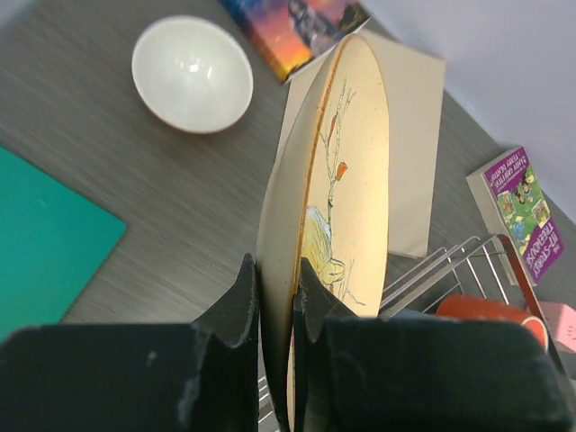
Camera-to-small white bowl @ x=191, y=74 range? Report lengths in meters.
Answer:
around 0.358 m
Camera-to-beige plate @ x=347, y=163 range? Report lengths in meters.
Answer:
around 0.209 m
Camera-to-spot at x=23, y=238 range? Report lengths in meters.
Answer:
around 0.313 m
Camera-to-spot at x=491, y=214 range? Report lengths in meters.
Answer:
around 0.548 m
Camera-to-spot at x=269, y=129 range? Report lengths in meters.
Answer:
around 0.429 m
